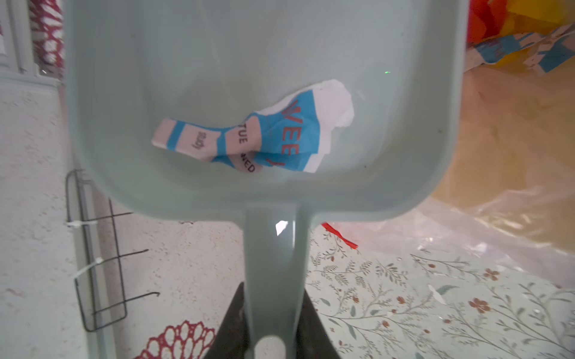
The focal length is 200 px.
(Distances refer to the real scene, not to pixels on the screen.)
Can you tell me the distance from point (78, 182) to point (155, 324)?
28.0 cm

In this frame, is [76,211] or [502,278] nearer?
[502,278]

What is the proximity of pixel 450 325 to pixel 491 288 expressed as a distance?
0.079 m

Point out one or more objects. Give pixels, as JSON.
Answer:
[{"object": "pale blue dustpan", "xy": [249, 78]}]

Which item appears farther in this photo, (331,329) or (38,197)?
(331,329)

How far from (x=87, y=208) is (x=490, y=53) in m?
0.589

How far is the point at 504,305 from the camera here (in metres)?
0.264

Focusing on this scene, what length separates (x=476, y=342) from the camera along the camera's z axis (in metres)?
0.285

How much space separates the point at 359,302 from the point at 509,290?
212mm

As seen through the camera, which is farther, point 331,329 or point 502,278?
point 331,329

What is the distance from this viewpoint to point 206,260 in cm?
48.3

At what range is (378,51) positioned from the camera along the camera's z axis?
8.4cm

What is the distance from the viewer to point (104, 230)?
14.12 inches

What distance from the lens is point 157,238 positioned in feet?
1.417

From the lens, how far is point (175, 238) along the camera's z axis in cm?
45.6

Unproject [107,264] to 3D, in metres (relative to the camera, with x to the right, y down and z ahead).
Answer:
(-0.276, 0.136, 0.341)

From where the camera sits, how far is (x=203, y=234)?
1.654 feet

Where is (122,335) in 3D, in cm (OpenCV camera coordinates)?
(-25.0, 25.0, 34.1)
